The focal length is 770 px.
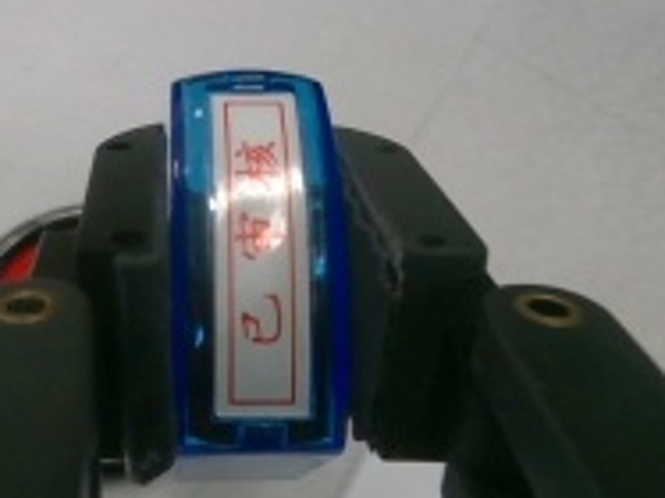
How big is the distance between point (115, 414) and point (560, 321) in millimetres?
49

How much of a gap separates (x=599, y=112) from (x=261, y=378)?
199mm

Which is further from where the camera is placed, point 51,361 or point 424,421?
point 424,421

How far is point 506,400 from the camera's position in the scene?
76 millimetres

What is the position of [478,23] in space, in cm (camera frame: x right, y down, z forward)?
(4.6, -7.4, 26.8)

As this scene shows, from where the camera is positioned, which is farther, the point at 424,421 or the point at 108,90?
the point at 108,90

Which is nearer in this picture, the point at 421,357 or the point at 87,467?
the point at 87,467

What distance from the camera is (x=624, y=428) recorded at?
0.068m

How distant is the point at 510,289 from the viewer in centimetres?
8.7

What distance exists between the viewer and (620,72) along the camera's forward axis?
274mm

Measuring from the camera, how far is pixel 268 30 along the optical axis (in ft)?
0.797

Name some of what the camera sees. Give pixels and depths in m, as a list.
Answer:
- glossy blue plastic stamp [257,272]: 0.096 m

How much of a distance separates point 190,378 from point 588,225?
0.173 m

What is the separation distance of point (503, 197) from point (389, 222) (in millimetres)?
153

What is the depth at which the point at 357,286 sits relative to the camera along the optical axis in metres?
0.097

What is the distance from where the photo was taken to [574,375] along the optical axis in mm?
74

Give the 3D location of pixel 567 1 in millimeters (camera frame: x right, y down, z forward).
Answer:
(78, -85, 284)

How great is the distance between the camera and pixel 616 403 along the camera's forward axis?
0.070m
